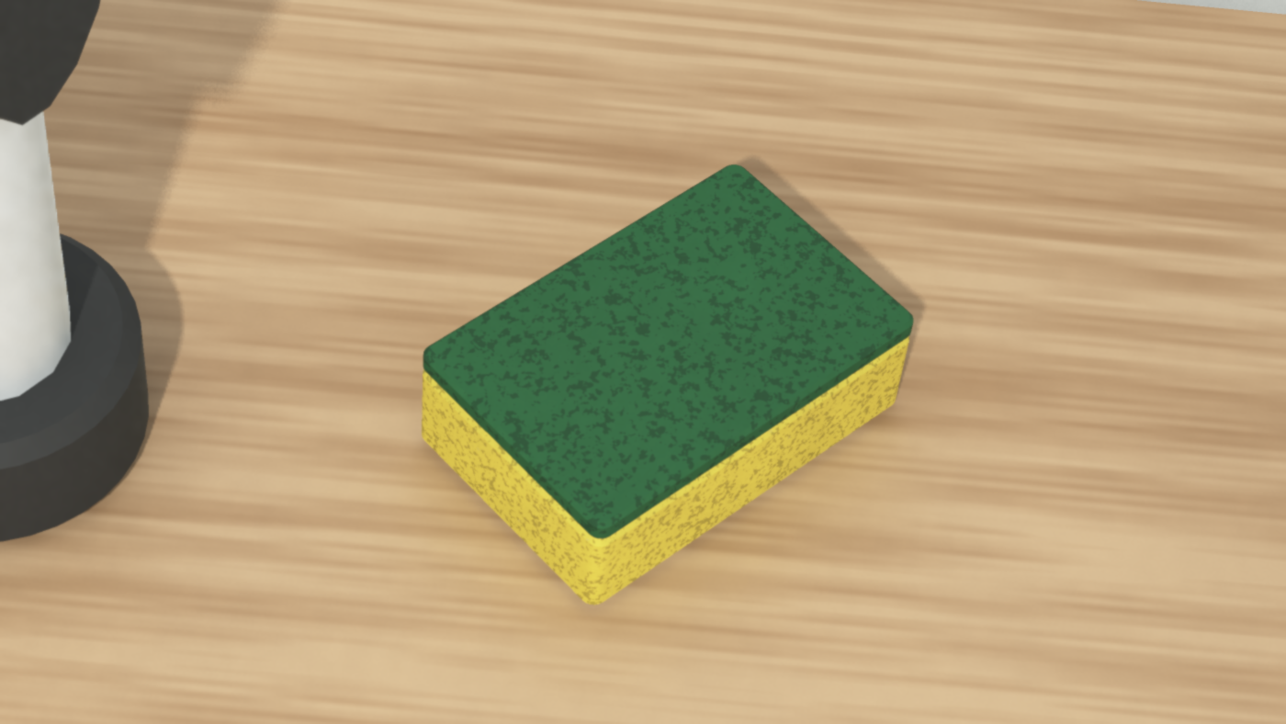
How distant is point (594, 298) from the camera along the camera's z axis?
2.182 feet

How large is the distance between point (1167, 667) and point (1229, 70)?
20.1 centimetres

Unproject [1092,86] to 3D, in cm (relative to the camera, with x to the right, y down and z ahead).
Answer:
(12.3, -7.5, 76.9)

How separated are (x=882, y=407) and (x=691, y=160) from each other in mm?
95

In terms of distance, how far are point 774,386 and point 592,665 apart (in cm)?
7.7

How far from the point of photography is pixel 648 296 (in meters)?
0.667

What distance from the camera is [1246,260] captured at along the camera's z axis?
2.405 ft

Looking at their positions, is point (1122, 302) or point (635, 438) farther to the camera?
point (1122, 302)

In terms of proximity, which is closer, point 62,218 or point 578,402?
point 578,402

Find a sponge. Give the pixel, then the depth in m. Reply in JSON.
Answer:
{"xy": [662, 380], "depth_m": 0.651}

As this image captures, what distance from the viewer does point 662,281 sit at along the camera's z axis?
0.670 m

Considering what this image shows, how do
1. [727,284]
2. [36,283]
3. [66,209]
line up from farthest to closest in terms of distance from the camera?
[66,209] → [727,284] → [36,283]

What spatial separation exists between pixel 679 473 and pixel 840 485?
0.191 feet

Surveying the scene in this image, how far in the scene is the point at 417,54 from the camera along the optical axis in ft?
2.487

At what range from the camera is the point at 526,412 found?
2.107 feet

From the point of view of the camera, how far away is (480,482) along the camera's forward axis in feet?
2.167

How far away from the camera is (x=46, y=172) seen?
0.598 meters

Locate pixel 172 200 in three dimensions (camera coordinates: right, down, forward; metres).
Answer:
(-0.120, -0.041, 0.719)
